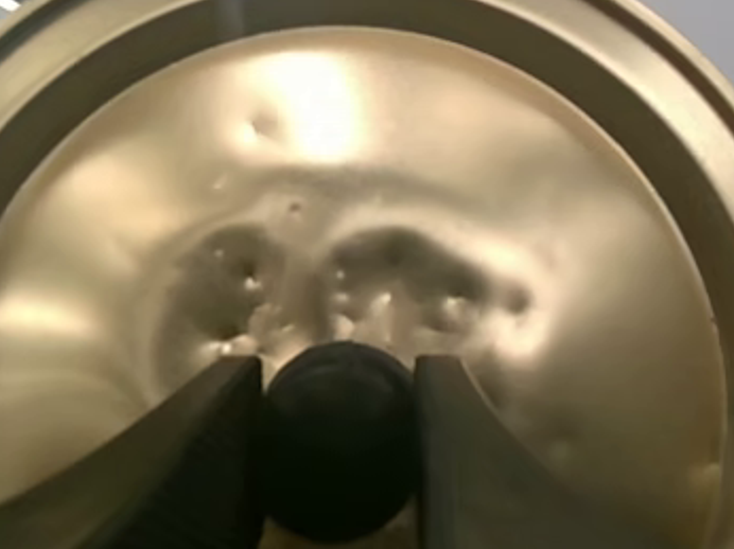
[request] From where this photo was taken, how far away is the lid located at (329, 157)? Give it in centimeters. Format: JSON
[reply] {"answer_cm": 14.1}
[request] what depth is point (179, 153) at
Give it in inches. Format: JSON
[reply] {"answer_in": 5.6}
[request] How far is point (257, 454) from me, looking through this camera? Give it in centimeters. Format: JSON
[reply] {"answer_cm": 12.0}
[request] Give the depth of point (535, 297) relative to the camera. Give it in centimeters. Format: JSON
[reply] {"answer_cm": 13.9}
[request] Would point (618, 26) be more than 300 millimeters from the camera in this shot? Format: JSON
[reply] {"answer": false}
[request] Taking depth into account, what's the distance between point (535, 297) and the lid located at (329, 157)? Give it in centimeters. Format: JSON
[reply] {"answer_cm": 4.2}
